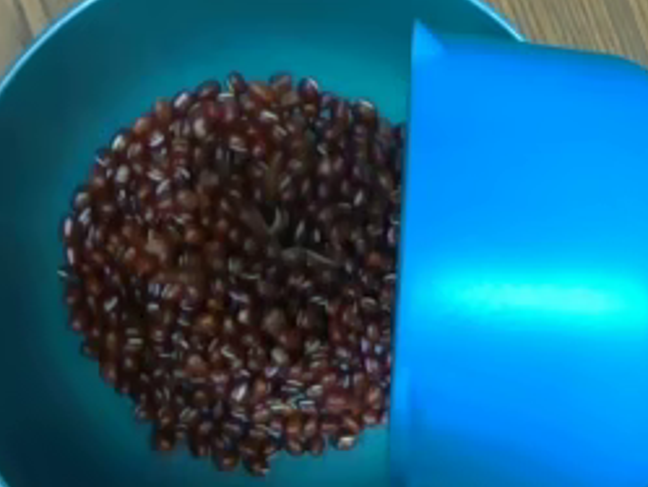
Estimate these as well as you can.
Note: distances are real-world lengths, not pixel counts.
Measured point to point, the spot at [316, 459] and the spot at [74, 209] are 10.5 centimetres apart.
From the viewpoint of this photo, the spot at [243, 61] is 25.2 centimetres away.
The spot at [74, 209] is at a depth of 25.0 centimetres.
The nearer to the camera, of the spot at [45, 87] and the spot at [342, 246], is the spot at [45, 87].
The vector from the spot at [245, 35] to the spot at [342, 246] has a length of 6.8 centimetres.
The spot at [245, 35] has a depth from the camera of 24.3 centimetres.
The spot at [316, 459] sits 26.9 centimetres from the camera.
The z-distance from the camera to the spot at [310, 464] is 26.8 centimetres.
